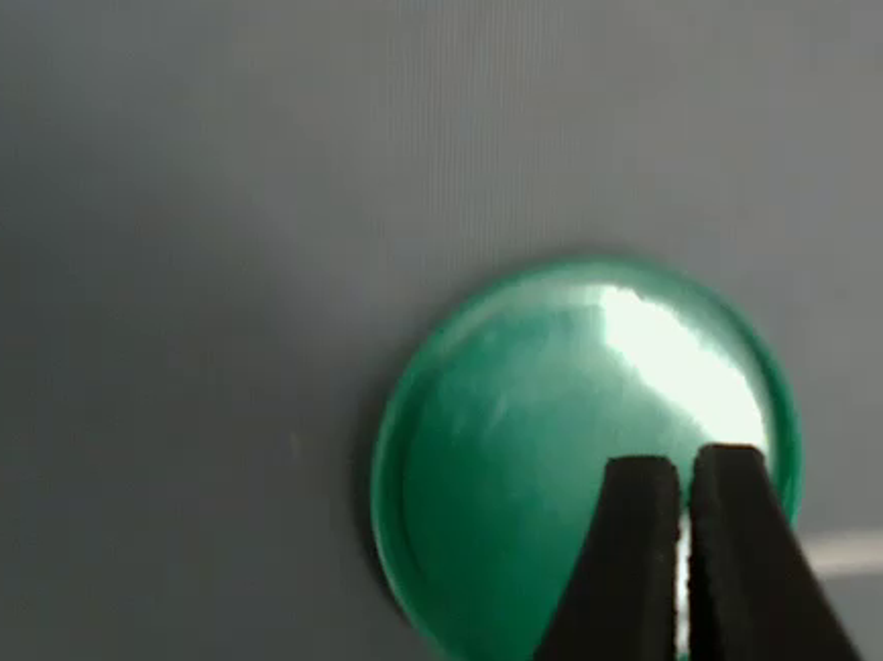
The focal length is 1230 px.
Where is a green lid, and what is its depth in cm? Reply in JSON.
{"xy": [584, 363], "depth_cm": 24.8}
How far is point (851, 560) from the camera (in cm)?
26.3
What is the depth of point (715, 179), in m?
0.251
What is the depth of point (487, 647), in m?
0.248
